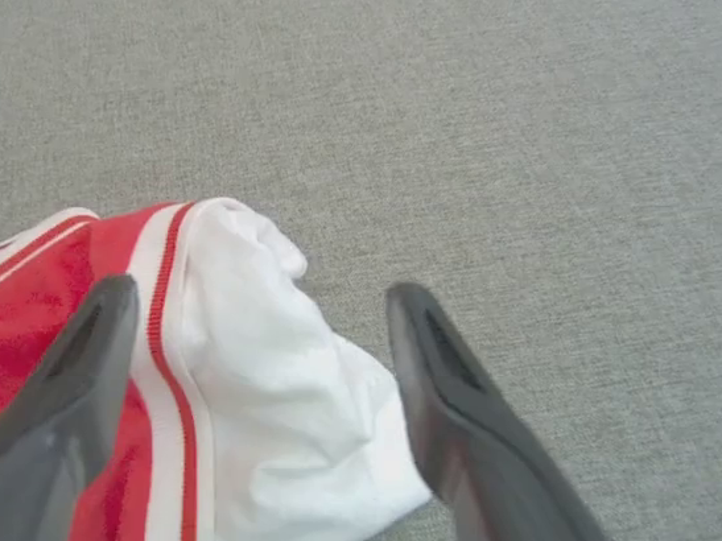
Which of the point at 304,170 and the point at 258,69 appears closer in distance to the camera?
the point at 304,170

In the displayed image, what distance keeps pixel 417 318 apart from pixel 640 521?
112 millimetres

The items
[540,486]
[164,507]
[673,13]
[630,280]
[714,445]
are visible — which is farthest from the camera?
[673,13]

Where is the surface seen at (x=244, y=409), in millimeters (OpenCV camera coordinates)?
(-27, 32, 149)

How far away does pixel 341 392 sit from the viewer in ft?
0.494

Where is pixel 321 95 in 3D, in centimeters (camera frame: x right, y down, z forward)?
(-1.6, -6.9, 25.8)

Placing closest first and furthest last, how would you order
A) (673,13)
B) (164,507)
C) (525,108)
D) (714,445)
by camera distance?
(164,507) → (714,445) → (525,108) → (673,13)

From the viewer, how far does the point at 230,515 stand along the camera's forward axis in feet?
0.483

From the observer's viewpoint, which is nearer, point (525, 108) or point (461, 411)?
point (461, 411)

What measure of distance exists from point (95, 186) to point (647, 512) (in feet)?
0.634

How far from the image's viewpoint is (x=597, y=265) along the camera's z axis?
0.712ft

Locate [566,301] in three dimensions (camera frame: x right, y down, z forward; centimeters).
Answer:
(6.0, 0.9, 20.9)

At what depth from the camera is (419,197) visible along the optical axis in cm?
22.9

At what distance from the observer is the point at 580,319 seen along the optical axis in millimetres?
206

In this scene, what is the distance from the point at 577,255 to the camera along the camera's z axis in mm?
219

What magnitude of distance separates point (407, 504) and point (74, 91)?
0.208 meters

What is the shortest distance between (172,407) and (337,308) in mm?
68

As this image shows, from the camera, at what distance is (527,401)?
191mm

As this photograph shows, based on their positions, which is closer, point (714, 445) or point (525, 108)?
point (714, 445)

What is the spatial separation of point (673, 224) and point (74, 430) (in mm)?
206

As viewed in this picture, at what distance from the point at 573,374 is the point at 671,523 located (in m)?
0.042

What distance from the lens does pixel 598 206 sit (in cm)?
23.1

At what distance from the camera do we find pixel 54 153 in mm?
234
